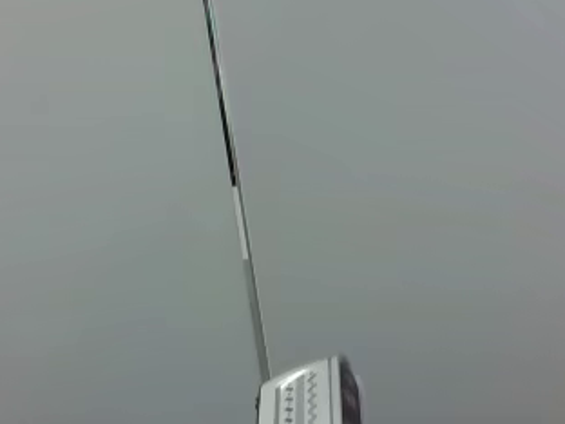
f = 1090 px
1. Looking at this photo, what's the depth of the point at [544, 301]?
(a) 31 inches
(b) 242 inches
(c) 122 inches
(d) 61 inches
a
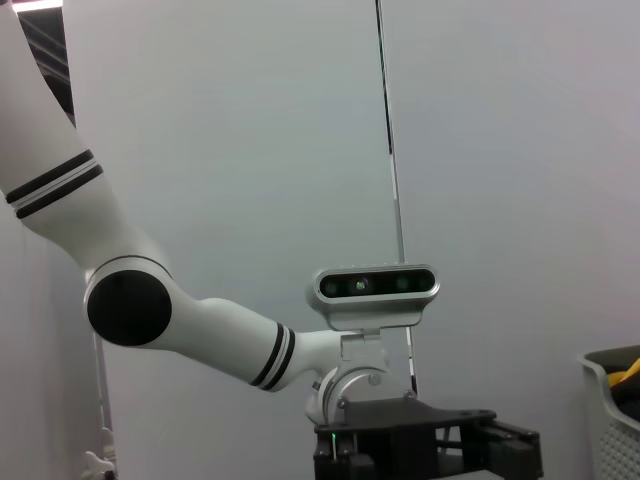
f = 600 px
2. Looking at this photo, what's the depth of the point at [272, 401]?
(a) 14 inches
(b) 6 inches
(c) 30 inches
c
